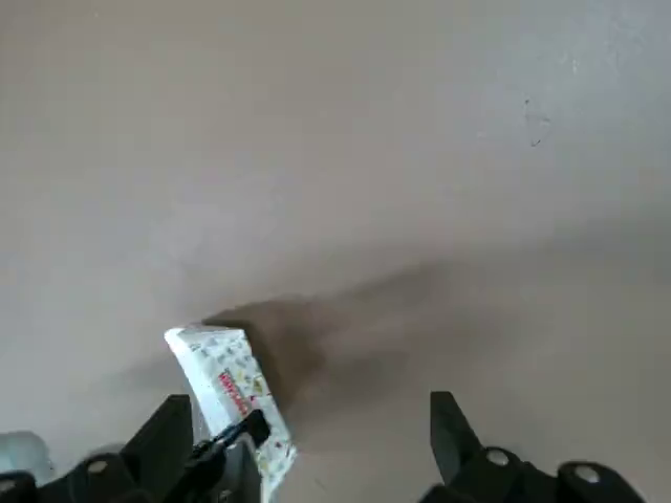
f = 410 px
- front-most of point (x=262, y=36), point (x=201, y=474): point (x=201, y=474)
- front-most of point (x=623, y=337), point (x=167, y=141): point (x=623, y=337)
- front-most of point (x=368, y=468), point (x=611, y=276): point (x=611, y=276)
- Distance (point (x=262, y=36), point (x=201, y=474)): 12.2 inches
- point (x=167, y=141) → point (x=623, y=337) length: 15.3 inches
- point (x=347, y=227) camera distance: 12.7 inches
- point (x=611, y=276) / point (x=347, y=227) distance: 7.5 inches
